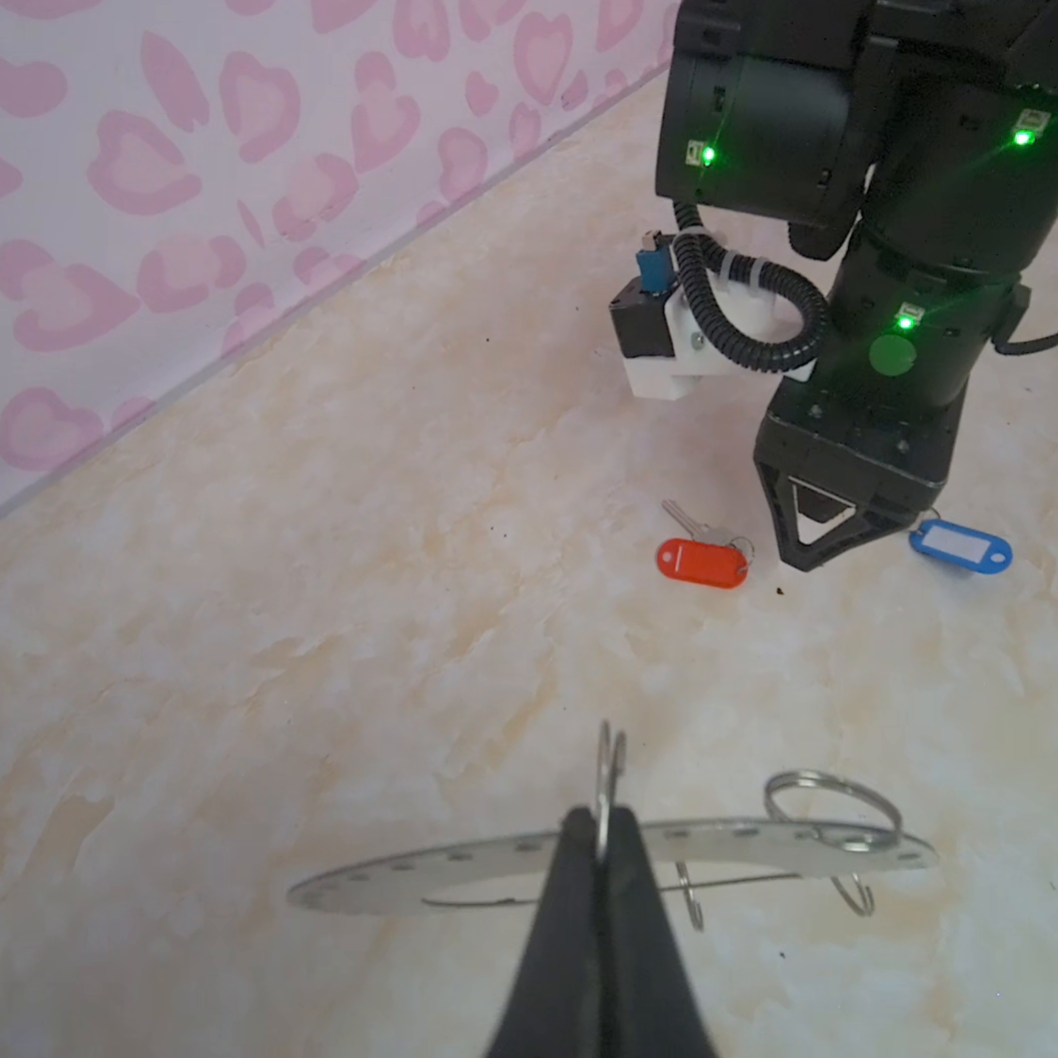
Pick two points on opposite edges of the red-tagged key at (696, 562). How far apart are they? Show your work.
Real size ≈ 4.9 cm
Opposite edges: (657, 556), (747, 570)
Size in pixels = √((747 - 657)² + (570 - 556)²) = 91 px
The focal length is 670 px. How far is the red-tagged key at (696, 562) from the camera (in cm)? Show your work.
Distance from the camera = focal length · real size / size in pixels = 670 · 4.9 / 91 = 36.1 cm
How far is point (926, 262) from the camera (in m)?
0.210
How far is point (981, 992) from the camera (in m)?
0.256
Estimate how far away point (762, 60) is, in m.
0.191
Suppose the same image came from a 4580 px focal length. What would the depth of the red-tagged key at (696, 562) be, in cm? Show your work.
Distance from the camera = focal length · real size / size in pixels = 4580 · 4.9 / 91 = 246.6 cm
